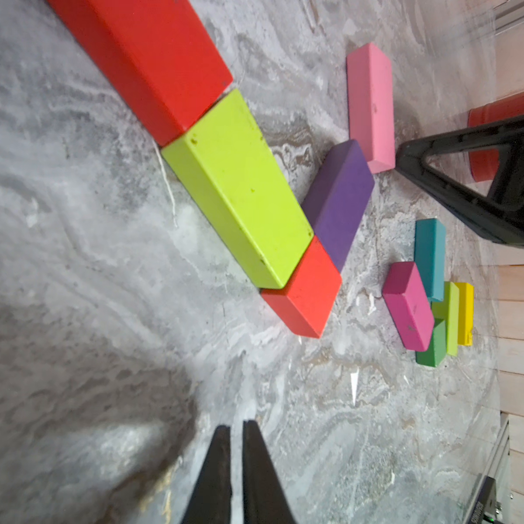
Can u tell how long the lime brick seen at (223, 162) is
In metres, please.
I make the lime brick seen at (223, 162) about 0.06 m.
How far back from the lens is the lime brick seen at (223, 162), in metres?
0.09 m, roughly.
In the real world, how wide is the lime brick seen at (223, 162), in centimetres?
Around 3 cm, I'd say.
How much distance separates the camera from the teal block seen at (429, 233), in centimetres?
Roughly 23 cm from the viewpoint.
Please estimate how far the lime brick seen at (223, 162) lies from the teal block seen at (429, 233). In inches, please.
It's about 8 in.
